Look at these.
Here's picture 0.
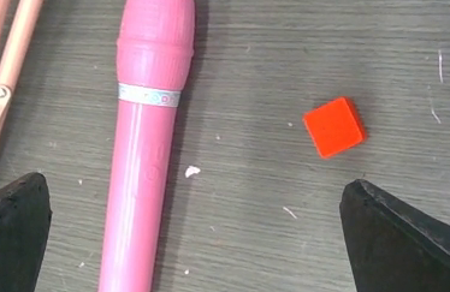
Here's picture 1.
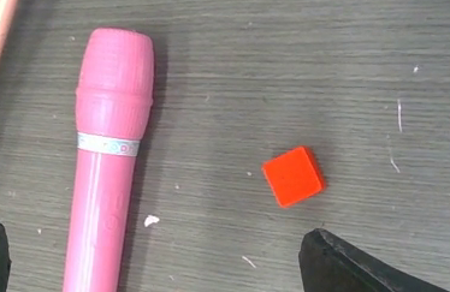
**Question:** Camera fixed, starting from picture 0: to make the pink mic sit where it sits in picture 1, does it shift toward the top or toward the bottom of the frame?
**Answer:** Toward the bottom.

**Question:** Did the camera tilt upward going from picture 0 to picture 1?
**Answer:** Yes.

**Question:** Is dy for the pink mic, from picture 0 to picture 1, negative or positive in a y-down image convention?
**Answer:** Positive.

